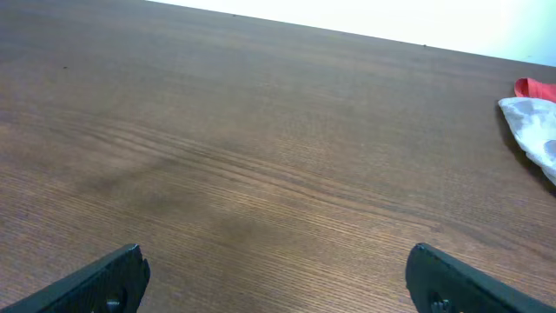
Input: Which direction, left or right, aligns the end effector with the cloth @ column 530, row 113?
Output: Hmm, right.
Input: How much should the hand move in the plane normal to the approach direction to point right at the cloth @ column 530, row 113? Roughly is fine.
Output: Move the gripper 12 inches to the right and 1 inch down.
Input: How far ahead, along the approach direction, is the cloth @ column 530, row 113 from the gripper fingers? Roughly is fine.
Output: 10 inches from the fingertips.
